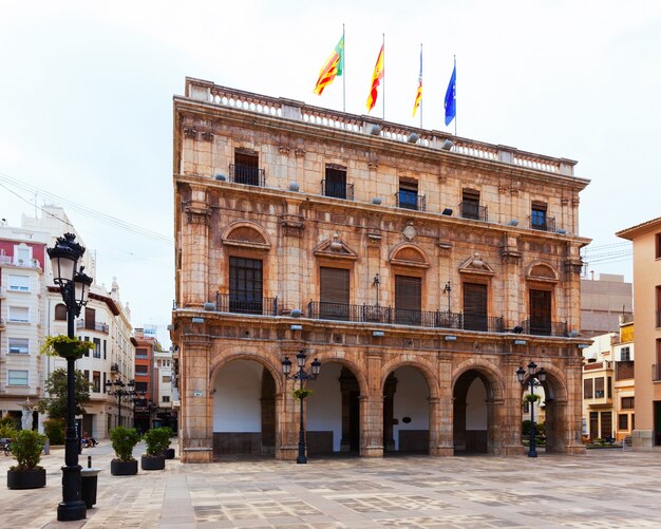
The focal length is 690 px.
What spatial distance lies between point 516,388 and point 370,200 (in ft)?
37.0

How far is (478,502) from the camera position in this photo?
604 inches

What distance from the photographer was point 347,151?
30438 mm

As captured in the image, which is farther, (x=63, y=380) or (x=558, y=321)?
(x=63, y=380)

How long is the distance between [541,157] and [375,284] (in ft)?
39.8

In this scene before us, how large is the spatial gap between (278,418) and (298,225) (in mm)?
7851

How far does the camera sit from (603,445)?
139 ft

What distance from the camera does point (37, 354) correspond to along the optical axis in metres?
54.8

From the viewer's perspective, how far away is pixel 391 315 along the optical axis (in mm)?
30125

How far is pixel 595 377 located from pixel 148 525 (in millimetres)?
47527

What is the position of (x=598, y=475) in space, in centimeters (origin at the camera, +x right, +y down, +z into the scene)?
(854, 674, 2202)

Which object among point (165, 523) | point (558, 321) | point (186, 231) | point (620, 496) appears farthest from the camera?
point (558, 321)

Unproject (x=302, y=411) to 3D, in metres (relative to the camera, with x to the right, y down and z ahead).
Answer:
(-1.06, 5.59, 26.27)

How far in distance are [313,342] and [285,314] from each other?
5.59ft

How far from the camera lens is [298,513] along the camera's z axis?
44.5 feet

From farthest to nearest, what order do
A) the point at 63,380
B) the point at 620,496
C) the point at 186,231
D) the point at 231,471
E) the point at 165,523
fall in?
the point at 63,380, the point at 186,231, the point at 231,471, the point at 620,496, the point at 165,523

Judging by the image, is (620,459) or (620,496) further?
(620,459)

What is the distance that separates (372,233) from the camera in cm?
3016

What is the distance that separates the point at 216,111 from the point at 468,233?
13.1 metres

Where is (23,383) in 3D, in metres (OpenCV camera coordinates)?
(-24.15, 9.40, 54.34)

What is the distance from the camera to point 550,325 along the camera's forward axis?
34375mm

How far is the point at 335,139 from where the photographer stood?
30.0 meters

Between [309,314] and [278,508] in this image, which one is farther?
[309,314]
